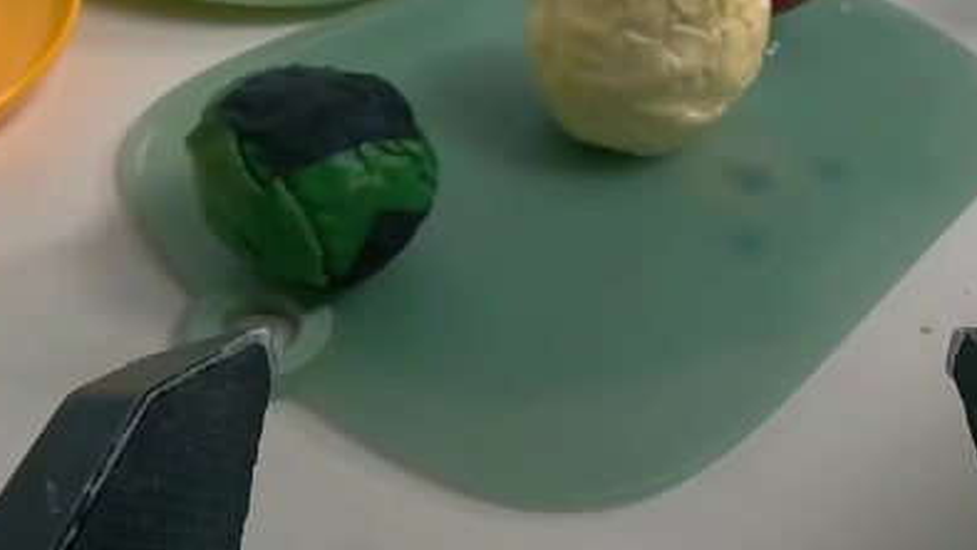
How wide is the dark green toy from the gripper's point of view?
a) 5.2 centimeters
b) 3.7 centimeters
c) 2.6 centimeters
a
